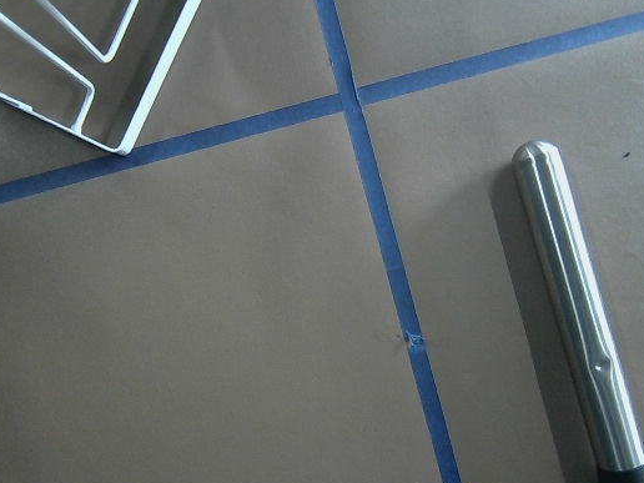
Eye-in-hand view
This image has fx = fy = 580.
Operator: From the camera, how far is pixel x=503, y=172, in centimeters? Roughly is fine. Spell it out.
Robot: thirty-one centimetres
Operator: Estimate depth: pixel x=308, y=39. In centimeters, please. Roughly is fine. Spell it out.
Robot: thirty-one centimetres
Operator: Pixel x=378, y=64 to pixel x=308, y=39, how far, in centimeters? Roughly is fine. Spell it out.
Robot: four centimetres
Operator: Not the pixel distance, the real one: how far is pixel x=503, y=172 from pixel x=481, y=209, in centimeters? Roughly is fine. Spell it out.
Robot: two centimetres
